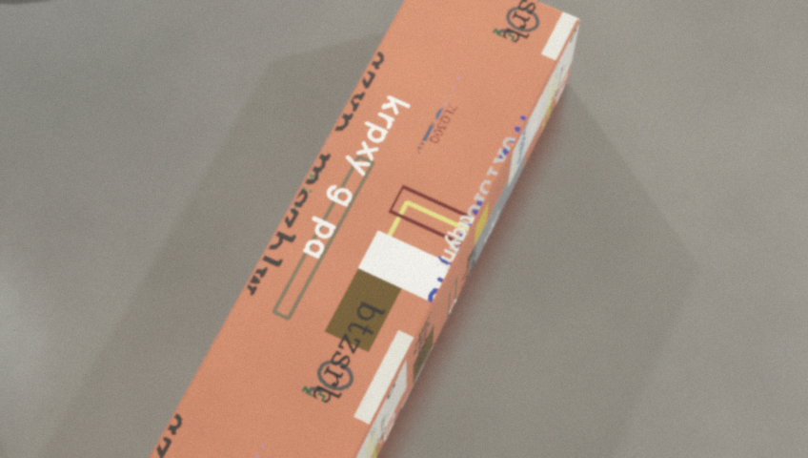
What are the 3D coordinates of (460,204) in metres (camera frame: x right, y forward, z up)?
(0.015, 0.443, 0.006)

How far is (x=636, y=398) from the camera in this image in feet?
1.522

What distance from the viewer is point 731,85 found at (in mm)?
500

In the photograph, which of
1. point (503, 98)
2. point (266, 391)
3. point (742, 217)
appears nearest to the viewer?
point (266, 391)

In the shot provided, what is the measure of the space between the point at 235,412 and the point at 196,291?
63 mm

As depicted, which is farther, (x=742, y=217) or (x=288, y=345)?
(x=742, y=217)

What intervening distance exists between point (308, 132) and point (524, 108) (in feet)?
0.242

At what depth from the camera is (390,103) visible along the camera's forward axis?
454mm

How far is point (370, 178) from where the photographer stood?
0.446 metres

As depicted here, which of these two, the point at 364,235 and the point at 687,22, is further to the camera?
the point at 687,22

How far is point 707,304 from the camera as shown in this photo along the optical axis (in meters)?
0.474

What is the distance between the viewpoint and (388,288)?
1.425ft

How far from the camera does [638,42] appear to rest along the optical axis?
505 millimetres

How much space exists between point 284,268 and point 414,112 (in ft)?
0.187

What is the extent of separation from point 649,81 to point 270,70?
0.376 ft

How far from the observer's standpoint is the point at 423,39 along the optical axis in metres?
0.462

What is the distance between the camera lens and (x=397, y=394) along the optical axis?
0.442 meters

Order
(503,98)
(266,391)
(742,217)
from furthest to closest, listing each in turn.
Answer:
(742,217), (503,98), (266,391)

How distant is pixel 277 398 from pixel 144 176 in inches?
3.88

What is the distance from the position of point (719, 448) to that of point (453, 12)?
0.142 m

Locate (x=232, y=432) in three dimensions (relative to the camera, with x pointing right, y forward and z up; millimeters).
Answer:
(-43, 420, -51)

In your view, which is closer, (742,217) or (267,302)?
(267,302)

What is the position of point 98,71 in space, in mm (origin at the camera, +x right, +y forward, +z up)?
(-92, 502, 48)
